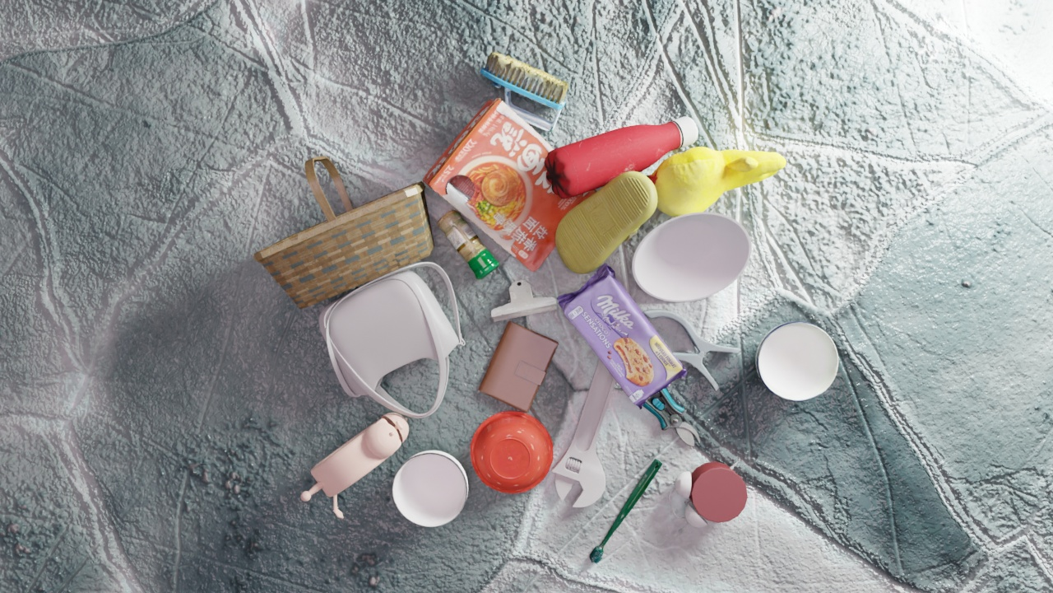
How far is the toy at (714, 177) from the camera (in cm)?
109.1
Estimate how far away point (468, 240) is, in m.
1.131
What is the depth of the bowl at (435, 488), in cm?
115.6
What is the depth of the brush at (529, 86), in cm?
113.8
